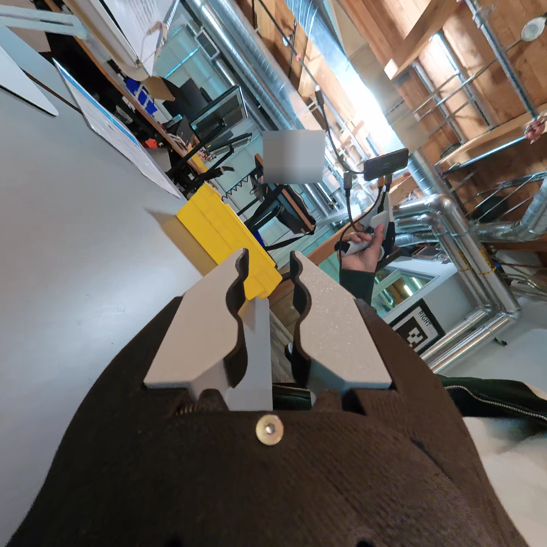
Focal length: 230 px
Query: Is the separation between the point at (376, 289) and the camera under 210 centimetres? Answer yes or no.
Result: no
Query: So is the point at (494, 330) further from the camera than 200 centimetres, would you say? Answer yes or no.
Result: yes
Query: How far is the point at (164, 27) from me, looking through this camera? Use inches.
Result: approximately 13.9 inches
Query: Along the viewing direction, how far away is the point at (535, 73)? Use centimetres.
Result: approximately 191.2 centimetres
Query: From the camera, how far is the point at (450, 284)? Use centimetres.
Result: approximately 301.4 centimetres
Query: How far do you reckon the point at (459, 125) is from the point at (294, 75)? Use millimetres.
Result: approximately 3499 millimetres
